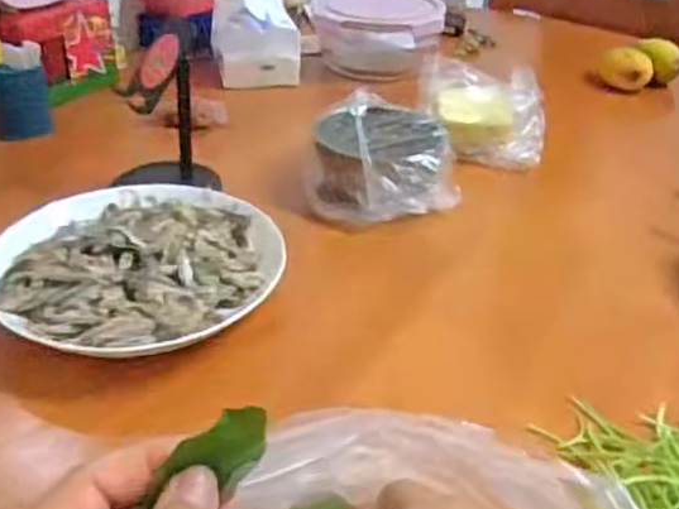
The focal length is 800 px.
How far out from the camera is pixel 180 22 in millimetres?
998

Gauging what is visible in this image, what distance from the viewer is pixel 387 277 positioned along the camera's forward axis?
23.50 inches

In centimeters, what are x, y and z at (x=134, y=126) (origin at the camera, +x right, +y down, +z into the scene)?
(-20.1, -12.6, 78.8)

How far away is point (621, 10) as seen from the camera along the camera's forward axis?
1548 millimetres

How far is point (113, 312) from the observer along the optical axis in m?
0.541

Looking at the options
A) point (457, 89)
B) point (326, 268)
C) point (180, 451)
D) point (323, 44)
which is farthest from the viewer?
point (323, 44)

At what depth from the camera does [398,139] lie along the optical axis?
69.3 cm

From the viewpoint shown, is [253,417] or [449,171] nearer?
[253,417]

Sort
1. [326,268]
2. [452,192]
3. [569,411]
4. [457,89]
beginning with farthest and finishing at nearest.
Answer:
[457,89] > [452,192] > [326,268] > [569,411]

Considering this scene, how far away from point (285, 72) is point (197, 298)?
46.7 centimetres

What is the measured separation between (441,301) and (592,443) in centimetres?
15.1

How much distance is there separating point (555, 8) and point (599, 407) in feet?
4.209

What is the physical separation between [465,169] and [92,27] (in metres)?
0.458

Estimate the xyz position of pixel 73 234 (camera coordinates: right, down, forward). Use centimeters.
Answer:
(-19.5, -1.6, 59.4)

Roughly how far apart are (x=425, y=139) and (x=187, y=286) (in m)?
0.251

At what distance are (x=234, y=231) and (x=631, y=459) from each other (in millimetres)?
330

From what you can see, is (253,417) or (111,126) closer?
(253,417)

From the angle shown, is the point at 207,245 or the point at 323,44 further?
the point at 323,44

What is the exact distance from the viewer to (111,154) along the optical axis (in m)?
0.766

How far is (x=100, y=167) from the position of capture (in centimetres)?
75.6

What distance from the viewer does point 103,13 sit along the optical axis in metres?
0.905

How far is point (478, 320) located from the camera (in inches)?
22.50

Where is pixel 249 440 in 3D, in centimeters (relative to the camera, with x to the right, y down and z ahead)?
(-3.1, 6.5, 28.7)
